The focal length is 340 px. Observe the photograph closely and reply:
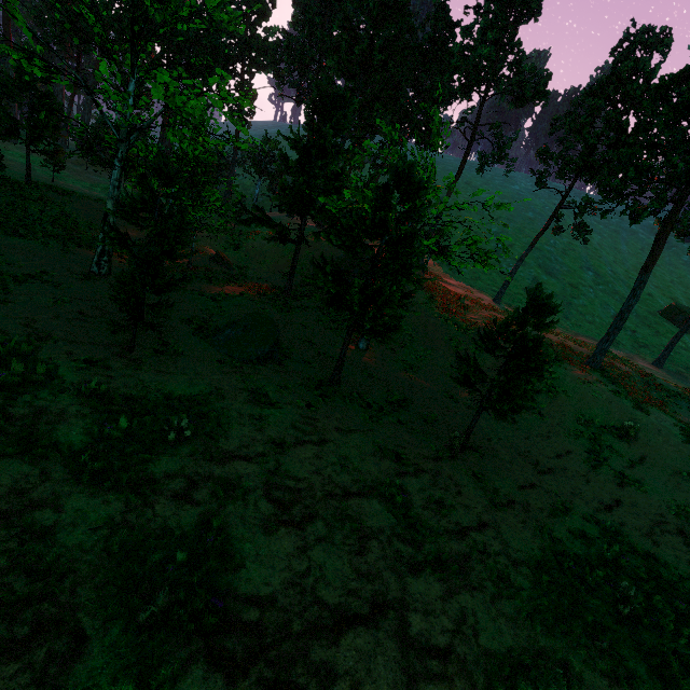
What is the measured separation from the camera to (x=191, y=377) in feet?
36.5

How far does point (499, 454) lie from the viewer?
44.1 feet

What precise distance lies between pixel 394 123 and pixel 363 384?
37798 mm

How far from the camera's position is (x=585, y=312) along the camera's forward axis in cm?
4269

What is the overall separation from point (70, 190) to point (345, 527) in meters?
36.2

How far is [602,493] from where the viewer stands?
40.9ft

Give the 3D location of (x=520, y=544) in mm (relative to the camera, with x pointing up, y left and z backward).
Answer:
(-5099, -4467, -8797)

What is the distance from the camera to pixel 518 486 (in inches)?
456

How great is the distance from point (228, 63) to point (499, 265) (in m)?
43.6

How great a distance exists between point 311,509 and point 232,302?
12.9 m

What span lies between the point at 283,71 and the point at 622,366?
53.3 meters

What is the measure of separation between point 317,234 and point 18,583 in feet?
74.0

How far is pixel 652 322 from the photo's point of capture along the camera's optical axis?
45719 millimetres

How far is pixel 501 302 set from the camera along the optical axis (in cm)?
3762

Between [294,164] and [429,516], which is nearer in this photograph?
[429,516]

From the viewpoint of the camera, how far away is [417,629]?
5.87 meters

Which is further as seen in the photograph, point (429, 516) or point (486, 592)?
point (429, 516)

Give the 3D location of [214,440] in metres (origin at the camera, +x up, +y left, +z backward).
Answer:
(-2.41, 3.30, -8.70)

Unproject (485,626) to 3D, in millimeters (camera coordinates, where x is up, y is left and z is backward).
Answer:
(-5168, -2579, -6324)

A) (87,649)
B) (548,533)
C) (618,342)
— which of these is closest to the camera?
(87,649)

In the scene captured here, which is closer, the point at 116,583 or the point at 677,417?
the point at 116,583

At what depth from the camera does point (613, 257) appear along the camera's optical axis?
6738 centimetres

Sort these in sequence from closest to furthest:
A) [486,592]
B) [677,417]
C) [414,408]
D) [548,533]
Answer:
[486,592]
[548,533]
[414,408]
[677,417]
